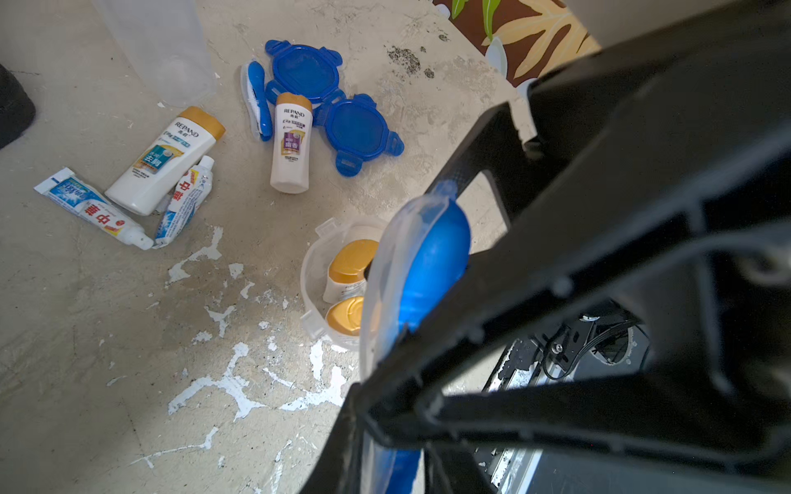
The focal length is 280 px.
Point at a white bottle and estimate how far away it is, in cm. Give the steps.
Pixel: (193, 132)
Endpoints: (124, 206), (211, 115)
Size in pixels = √((211 − 124)² + (206 − 115)²) = 126 px
Real size ≈ 11.9 cm
Distance from the camera = focal length × real size ÷ size in pixels = 280 × 11.9 ÷ 126 = 26.4 cm
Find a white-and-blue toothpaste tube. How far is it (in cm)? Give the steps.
Pixel: (193, 187)
Endpoints: (154, 244), (212, 159)
Size in pixels = √((212 − 154)² + (244 − 159)²) = 103 px
Real size ≈ 9.7 cm
Distance from the camera = focal length × real size ÷ size in pixels = 280 × 9.7 ÷ 103 = 26.4 cm
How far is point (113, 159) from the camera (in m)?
0.28
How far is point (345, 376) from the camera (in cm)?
28.1
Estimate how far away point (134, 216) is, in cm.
26.8
